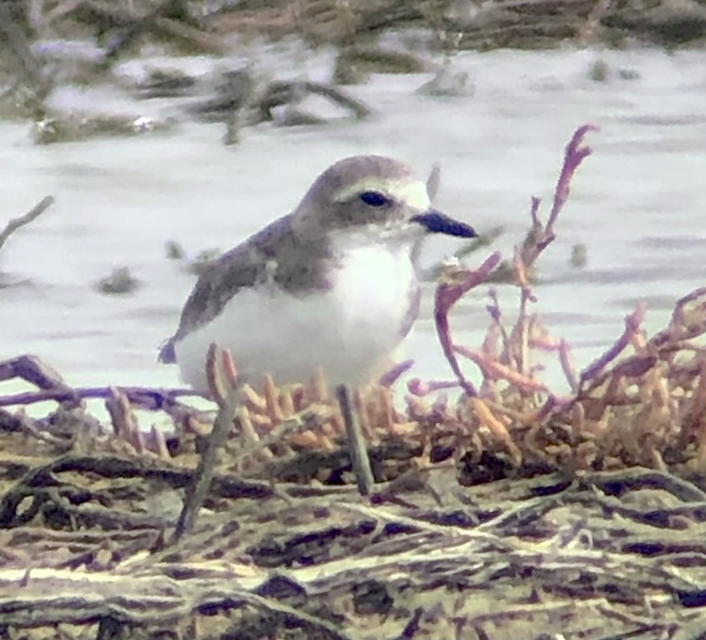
How far into the scene is the plover at 318,282, counting from the camera?
(A) 37.3 centimetres (B) 18.1 centimetres (C) 76.9 centimetres
=> C
